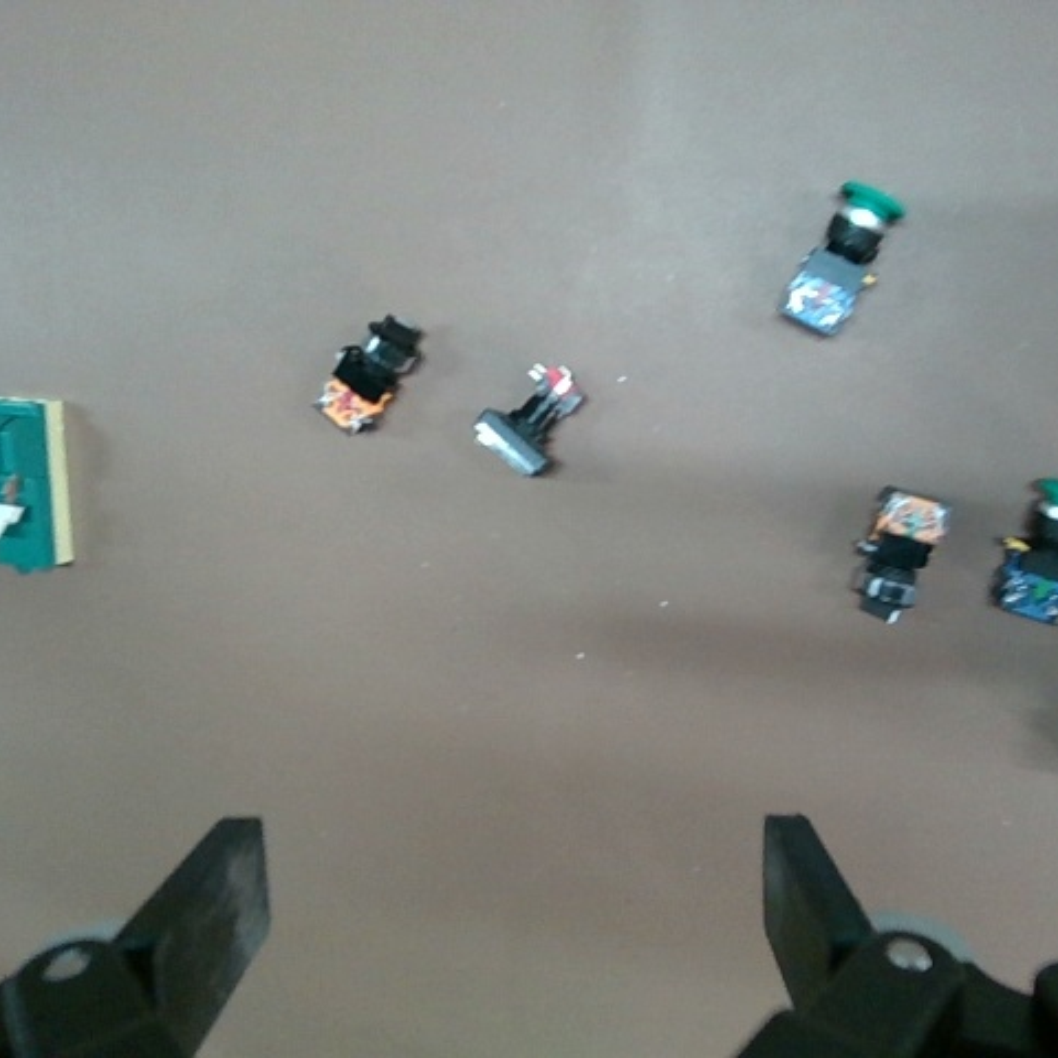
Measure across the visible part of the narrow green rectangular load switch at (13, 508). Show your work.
True size ≈ 12.5 cm
Edges: (6, 397), (18, 570)
Apparent size = sqrt((18 - 6)^2 + (570 - 397)^2) = 173 px
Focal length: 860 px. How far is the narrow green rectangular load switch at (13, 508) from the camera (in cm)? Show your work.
Distance = focal length * true size / apparent size = 860 * 12.5 / 173 = 62.1 cm
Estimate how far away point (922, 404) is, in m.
0.502
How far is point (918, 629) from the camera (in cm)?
52.9
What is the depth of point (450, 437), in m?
0.562
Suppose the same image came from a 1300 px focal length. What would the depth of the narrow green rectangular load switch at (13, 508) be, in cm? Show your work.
Distance = focal length * true size / apparent size = 1300 * 12.5 / 173 = 93.9 cm
